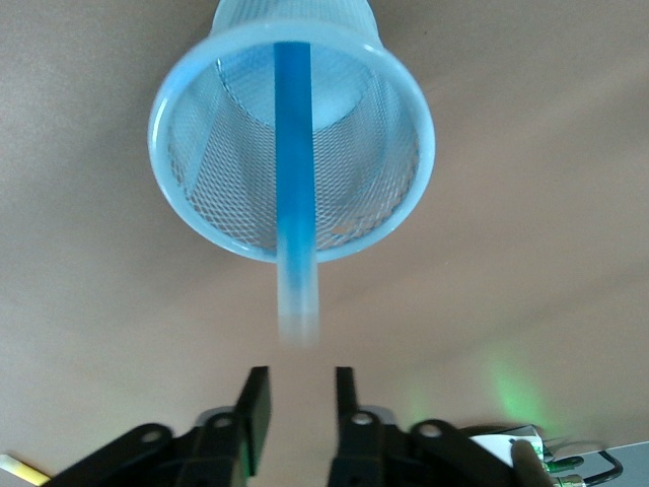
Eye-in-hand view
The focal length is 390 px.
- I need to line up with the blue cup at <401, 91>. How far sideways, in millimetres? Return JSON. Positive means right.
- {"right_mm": 32}
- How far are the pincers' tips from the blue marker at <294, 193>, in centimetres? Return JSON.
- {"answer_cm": 8.1}
